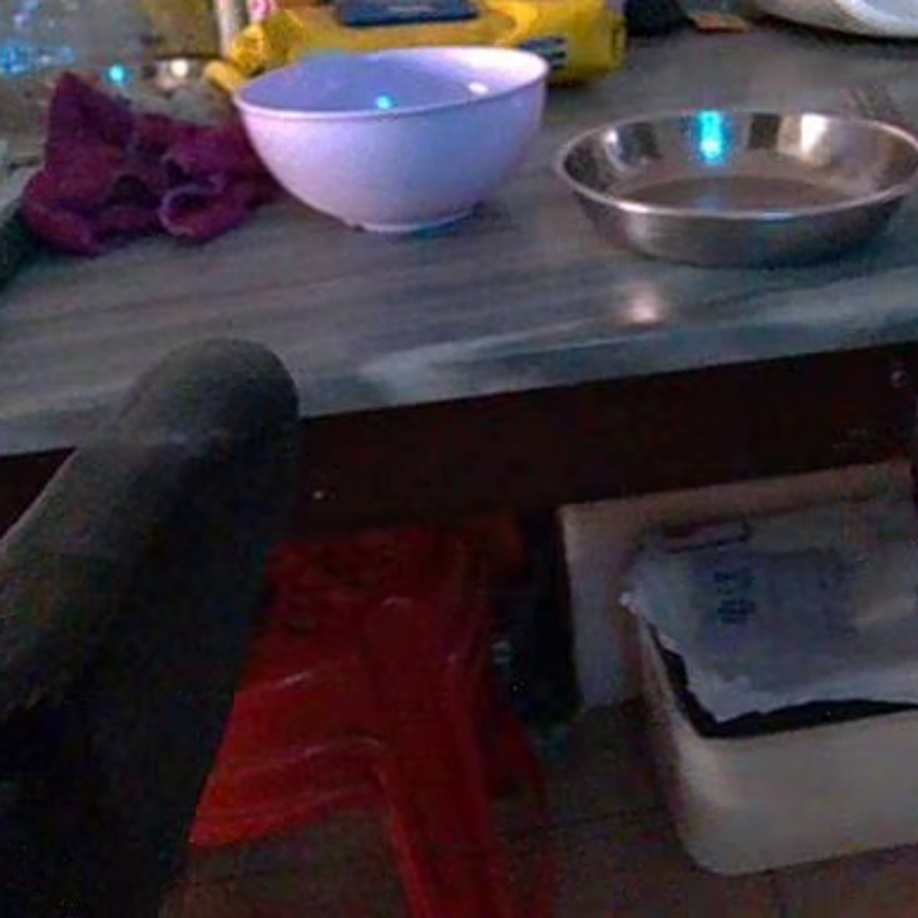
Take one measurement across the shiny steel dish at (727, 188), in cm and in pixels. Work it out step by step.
Physical size: about 12.8 cm
Edge pixels: (571, 188), (912, 188)
Apparent size = 912 - 571 = 341 px
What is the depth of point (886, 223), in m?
0.374
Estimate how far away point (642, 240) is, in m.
0.371
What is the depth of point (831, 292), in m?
0.349
